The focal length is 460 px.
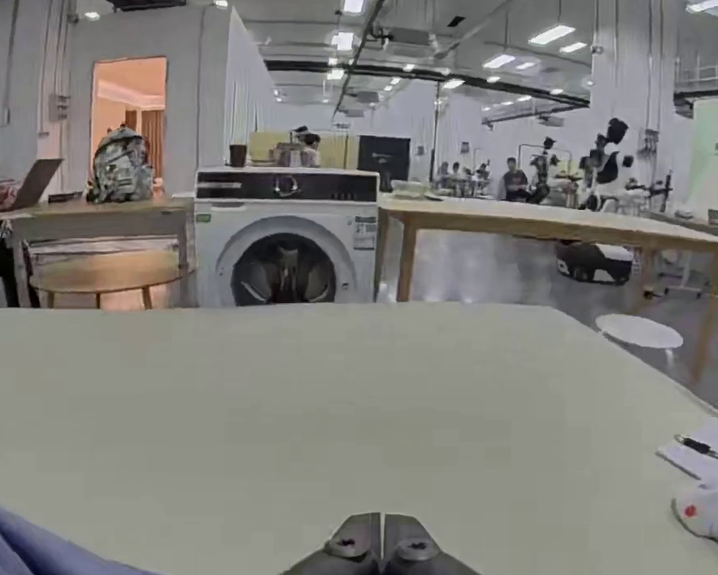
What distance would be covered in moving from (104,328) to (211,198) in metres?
0.684

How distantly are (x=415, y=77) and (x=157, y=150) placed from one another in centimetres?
445.5

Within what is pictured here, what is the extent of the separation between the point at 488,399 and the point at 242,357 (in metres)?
0.379

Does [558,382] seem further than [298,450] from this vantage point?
Yes

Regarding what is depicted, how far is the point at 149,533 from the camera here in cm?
34.1

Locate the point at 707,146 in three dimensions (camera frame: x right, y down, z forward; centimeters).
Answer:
(371.9, -158.7, 391.2)

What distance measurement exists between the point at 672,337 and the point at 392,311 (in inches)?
38.21

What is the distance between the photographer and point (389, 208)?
1.469 meters

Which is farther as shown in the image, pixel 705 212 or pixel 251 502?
pixel 705 212

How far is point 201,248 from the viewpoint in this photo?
55.97 inches

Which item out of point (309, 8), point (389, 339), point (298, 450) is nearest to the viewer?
point (298, 450)

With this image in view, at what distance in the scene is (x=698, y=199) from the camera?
402.6cm

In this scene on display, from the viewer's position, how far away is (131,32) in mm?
5297

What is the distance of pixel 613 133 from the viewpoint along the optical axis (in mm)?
3697

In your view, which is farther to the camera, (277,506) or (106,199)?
(106,199)

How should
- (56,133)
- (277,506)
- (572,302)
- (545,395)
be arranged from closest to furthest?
(277,506) < (545,395) < (572,302) < (56,133)

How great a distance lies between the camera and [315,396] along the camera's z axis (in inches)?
23.61

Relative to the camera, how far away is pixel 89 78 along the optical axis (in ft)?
17.671

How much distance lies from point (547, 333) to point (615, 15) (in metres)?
6.626

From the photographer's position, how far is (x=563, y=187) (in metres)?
5.973

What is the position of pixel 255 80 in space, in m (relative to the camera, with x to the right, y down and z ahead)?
(-1.795, -3.585, 7.404)

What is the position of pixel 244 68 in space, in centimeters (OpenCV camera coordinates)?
(-180.5, -342.7, 663.0)

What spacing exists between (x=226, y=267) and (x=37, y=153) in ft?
17.501
